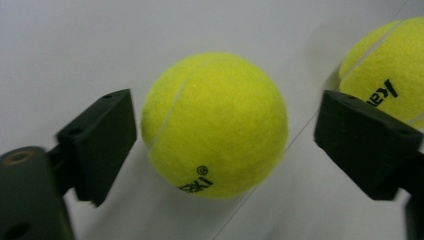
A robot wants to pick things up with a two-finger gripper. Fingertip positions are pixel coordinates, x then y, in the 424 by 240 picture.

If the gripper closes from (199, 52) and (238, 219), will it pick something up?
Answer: Yes

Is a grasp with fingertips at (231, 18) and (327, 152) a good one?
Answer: No

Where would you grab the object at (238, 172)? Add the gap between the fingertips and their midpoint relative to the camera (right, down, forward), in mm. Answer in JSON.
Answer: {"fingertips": [[138, 75], [279, 187]], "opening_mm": 83, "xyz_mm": [-2, 5, 101]}

